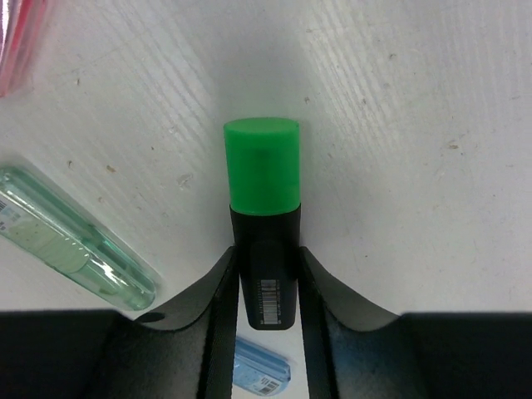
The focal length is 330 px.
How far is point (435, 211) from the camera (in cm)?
14.0
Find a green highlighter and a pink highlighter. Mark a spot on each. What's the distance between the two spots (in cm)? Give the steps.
Green highlighter: pixel (261, 145), depth ≈ 10.4 cm
Pink highlighter: pixel (22, 17), depth ≈ 9.6 cm
Gap across the image ≈ 7.9 cm
Depth gap = 10.4 − 9.6 = 0.8 cm
Total distance = √(gap across the image² + depth gap²) = √(7.9² + 0.8²) = 7.9 cm
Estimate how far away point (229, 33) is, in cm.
10.3
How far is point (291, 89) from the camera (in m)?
0.112
